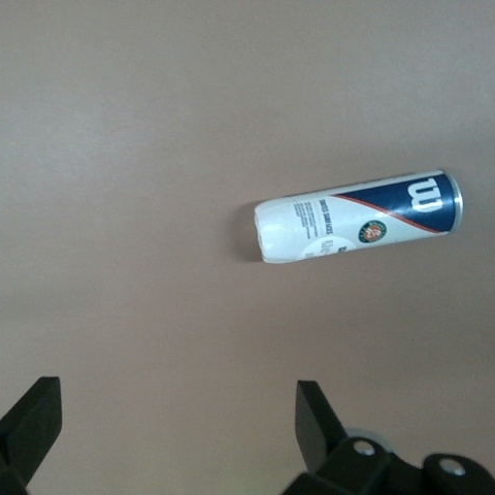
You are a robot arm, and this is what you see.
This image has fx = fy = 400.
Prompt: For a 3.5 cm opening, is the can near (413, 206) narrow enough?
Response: no

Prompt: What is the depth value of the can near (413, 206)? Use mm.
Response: That's 421 mm.

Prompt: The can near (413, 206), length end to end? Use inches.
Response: About 8.5 in, I think.

